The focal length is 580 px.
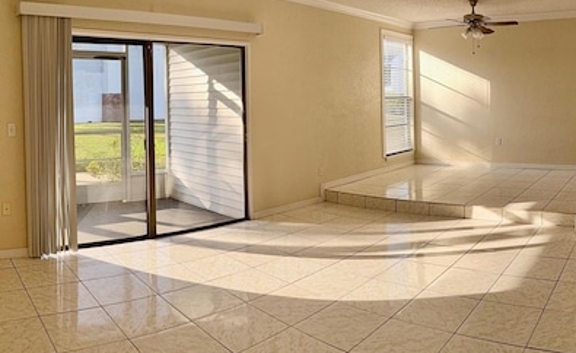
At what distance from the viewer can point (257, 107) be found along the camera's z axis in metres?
6.40

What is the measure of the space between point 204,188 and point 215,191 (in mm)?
121

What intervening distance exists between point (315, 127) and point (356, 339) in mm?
4416

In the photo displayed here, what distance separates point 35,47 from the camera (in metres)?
4.79

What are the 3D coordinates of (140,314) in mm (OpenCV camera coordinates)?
(-917, 858, 3620)

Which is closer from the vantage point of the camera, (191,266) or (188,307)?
(188,307)

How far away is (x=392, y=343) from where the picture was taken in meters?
3.09

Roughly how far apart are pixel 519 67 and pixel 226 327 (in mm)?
7409

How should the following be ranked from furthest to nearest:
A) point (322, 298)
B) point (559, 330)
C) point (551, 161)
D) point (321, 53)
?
point (551, 161), point (321, 53), point (322, 298), point (559, 330)

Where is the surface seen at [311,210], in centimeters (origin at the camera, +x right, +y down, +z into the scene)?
(28, 41, 693)

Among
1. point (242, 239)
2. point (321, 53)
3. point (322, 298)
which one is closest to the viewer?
point (322, 298)

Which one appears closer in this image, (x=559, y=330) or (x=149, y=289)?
(x=559, y=330)

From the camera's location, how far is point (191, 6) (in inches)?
225

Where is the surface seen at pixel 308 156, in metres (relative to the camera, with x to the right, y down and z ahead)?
(0.25, -0.24, 7.20)

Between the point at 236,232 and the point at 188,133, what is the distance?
1.17 meters

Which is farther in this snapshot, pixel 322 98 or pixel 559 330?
pixel 322 98

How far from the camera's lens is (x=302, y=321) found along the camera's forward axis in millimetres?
3445

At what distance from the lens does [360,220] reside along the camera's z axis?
20.8 feet

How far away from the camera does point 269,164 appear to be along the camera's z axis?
659 centimetres

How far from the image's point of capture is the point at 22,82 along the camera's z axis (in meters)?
4.84

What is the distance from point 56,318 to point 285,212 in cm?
359

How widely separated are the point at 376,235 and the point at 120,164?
8.34 feet

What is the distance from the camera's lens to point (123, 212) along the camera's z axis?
5.61 meters
